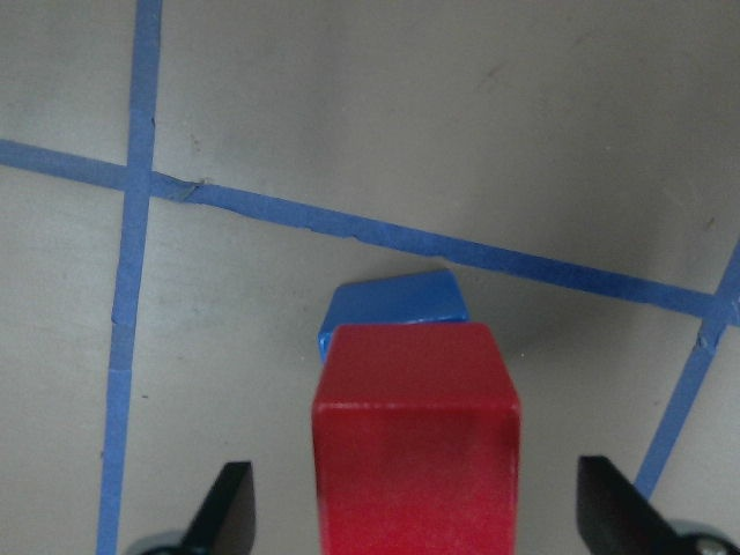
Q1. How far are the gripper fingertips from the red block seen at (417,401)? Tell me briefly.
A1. About 5 cm from the red block seen at (417,401).

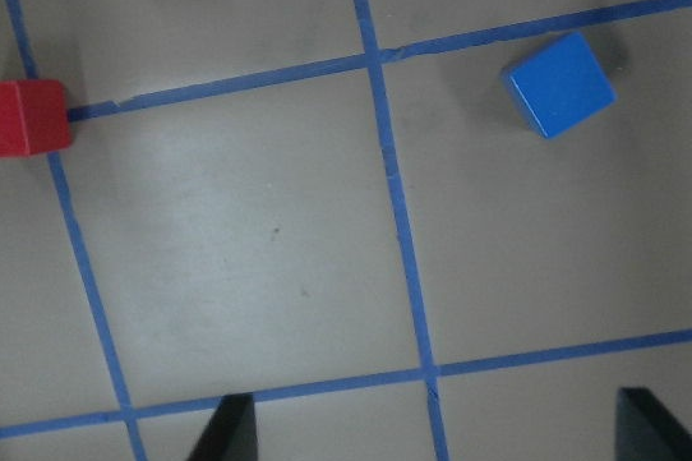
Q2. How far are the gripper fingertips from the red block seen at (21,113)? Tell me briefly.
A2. About 35 cm from the red block seen at (21,113).

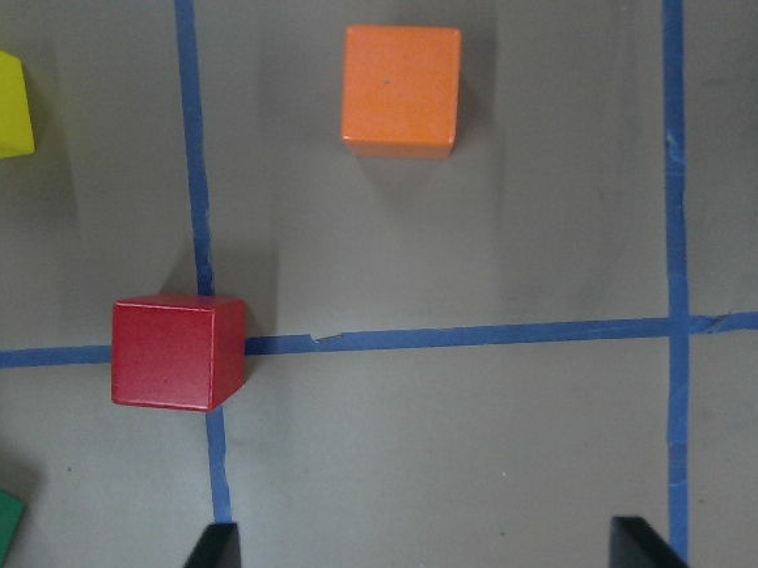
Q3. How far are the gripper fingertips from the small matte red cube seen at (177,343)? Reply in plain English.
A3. About 16 cm from the small matte red cube seen at (177,343).

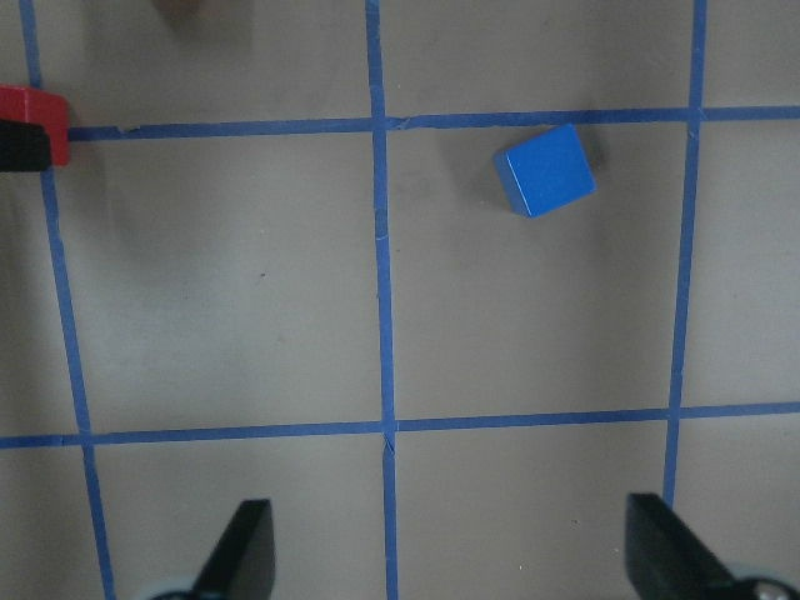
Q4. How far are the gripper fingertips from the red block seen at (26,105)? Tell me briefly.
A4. About 38 cm from the red block seen at (26,105).

